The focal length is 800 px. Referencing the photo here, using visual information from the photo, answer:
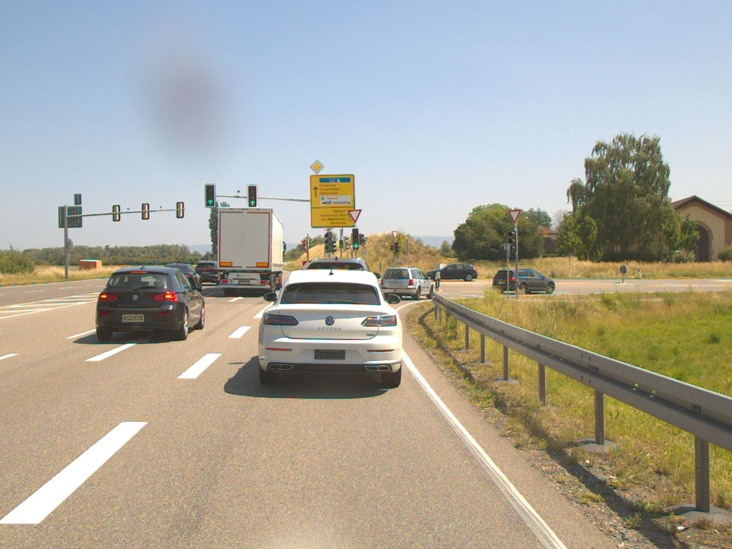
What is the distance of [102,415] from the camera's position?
8045 millimetres

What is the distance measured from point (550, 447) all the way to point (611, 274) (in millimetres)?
69851

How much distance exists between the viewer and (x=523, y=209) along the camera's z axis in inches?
1664

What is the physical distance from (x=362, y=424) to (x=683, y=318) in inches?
1464

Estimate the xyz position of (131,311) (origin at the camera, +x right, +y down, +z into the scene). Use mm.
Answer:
(-4403, 667, 14799)

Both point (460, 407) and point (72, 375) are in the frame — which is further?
point (72, 375)

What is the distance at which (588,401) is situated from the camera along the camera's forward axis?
31.1ft

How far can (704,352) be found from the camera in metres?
28.7

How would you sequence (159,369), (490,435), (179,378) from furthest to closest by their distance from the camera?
(159,369) > (179,378) > (490,435)

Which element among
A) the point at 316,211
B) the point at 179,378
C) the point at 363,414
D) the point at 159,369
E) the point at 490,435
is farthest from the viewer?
the point at 316,211

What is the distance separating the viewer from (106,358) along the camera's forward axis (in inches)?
509

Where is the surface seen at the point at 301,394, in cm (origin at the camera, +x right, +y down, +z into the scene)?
(-77, 135, 940)

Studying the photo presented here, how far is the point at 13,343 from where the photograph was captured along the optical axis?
49.0ft

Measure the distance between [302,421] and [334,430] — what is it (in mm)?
584

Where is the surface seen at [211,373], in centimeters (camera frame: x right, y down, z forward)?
(-215, 132, 1108)

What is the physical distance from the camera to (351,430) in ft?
24.3

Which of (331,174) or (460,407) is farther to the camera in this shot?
(331,174)

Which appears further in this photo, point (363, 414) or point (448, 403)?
point (448, 403)

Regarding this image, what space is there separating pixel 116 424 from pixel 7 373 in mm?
4492

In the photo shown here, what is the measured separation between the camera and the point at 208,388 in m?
9.88

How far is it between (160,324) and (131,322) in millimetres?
576

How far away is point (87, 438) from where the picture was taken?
689cm

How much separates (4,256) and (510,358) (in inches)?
2259
